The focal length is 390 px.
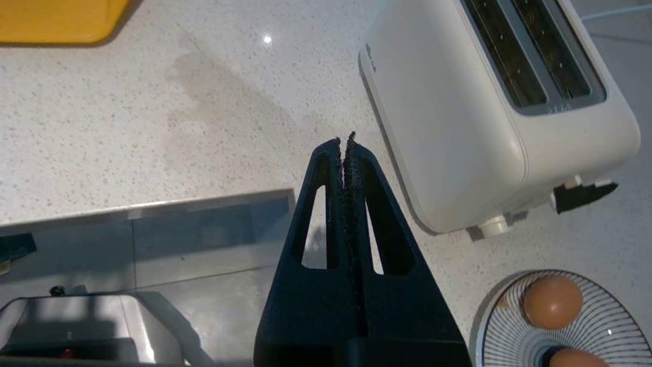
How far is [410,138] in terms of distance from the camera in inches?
14.54

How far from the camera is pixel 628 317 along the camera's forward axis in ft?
1.318

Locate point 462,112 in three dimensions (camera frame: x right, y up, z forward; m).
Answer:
(0.101, 0.053, 0.294)

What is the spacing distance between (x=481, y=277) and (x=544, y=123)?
193 mm

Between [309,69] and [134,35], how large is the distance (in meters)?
0.192

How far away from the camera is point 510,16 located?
30.7cm

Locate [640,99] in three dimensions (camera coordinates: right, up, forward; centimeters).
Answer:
(43.0, 11.5, 55.1)

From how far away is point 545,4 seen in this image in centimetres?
32.5

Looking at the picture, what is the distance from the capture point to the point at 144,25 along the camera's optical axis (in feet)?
1.332

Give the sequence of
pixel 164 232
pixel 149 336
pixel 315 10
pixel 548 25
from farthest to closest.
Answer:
pixel 164 232 > pixel 149 336 > pixel 315 10 > pixel 548 25

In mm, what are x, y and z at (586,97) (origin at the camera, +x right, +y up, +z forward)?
(194, 65, 298)

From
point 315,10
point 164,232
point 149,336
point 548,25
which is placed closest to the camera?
point 548,25

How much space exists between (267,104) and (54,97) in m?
0.208

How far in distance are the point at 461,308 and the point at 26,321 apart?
0.899m

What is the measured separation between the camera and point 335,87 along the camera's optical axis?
44.0 cm

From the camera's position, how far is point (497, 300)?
0.380 m

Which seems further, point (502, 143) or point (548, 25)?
point (548, 25)

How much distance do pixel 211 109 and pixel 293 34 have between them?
0.137m

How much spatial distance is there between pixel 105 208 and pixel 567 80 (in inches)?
15.69

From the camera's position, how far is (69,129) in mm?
354

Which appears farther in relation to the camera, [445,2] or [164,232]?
[164,232]

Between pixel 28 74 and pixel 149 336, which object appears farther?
pixel 149 336

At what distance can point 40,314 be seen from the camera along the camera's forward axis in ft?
2.687
